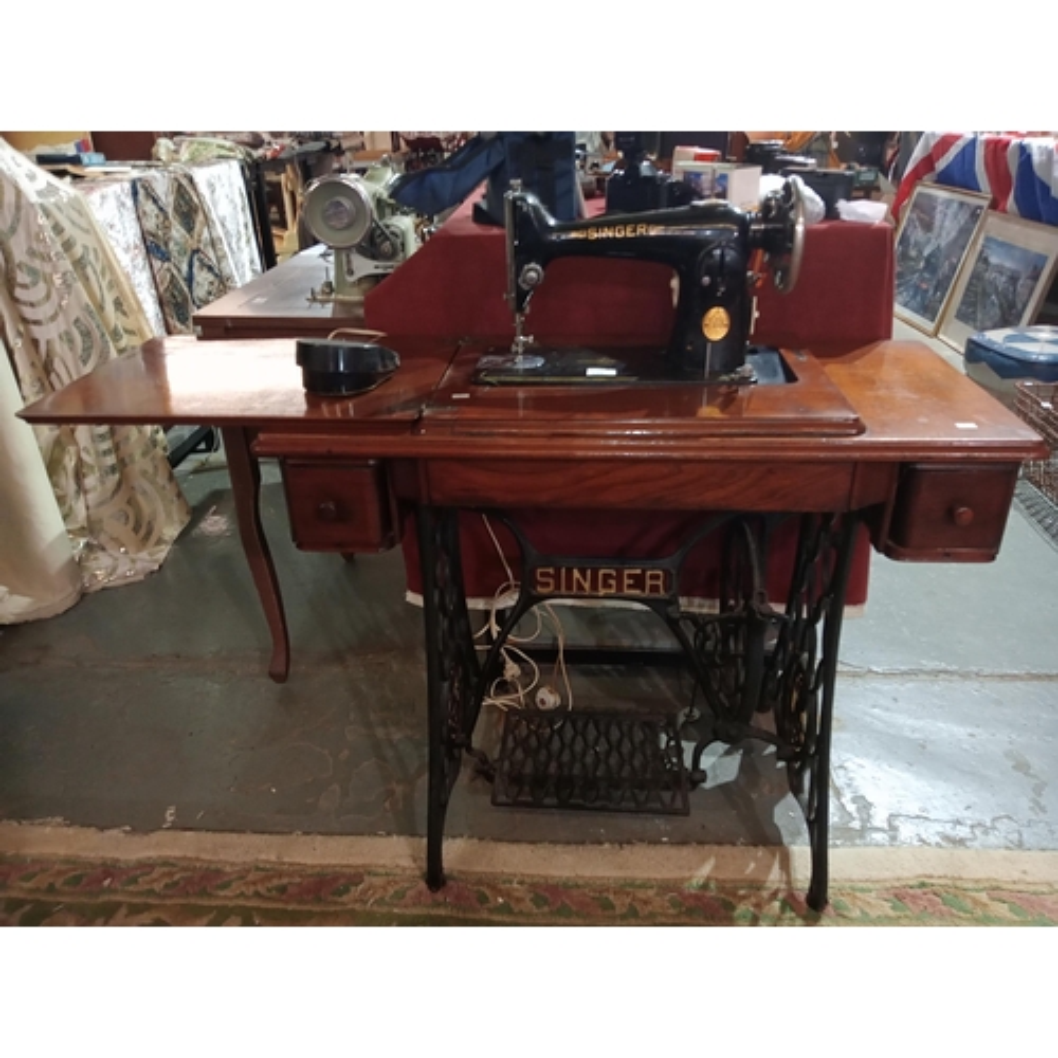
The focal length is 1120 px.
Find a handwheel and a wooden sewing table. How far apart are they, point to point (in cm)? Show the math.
Handwheel: at (794, 238), depth ≈ 133.4 cm
Wooden sewing table: at (606, 458), depth ≈ 128.3 cm
Difference across the image ≈ 34.9 cm
Depth difference = 133.4 − 128.3 = 5.1 cm
Total distance = √(difference across the image² + depth difference²) = √(34.9² + 5.1²) = 35.3 cm
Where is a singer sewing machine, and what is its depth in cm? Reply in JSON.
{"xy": [699, 269], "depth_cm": 138.3}
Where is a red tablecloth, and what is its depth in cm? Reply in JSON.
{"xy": [635, 320], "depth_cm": 165.7}
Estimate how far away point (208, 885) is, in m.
1.614
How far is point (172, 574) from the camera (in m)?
2.377
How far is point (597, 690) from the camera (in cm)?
195.3
